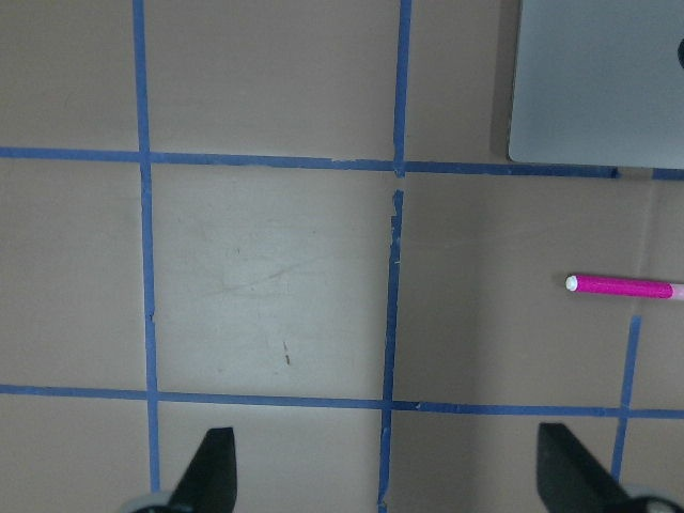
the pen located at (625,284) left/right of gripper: Right
